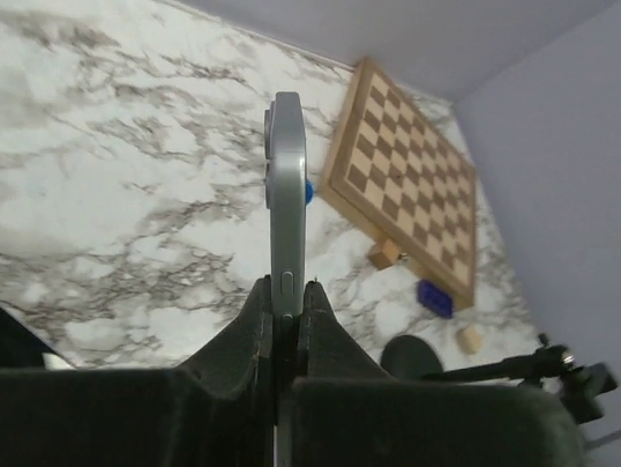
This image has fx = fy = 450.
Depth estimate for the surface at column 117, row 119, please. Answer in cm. around 39 centimetres
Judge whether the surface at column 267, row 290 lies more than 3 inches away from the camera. yes
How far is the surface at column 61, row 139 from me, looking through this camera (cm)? around 35 centimetres
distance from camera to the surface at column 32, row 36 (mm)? around 367 millimetres
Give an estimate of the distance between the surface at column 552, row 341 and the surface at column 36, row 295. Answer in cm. around 82 centimetres
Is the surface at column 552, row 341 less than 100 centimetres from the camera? yes
